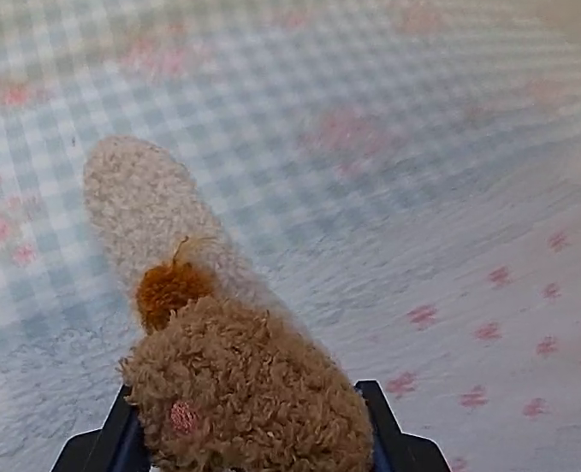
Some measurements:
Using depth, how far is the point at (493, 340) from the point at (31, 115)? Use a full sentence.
The point at (493, 340) and the point at (31, 115) are 26.2 cm apart.

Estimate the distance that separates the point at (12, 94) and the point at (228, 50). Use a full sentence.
The distance of the point at (12, 94) from the point at (228, 50) is about 13.4 cm.

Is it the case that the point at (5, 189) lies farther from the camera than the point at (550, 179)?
no

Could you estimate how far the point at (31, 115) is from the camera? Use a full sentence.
The estimated depth of the point at (31, 115) from the camera is 25.7 cm.

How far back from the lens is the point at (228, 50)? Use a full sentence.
Relative to the camera, the point at (228, 50) sits at a depth of 31.8 cm.

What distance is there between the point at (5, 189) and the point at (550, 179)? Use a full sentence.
A straight line from the point at (5, 189) to the point at (550, 179) would be 31.6 cm long.

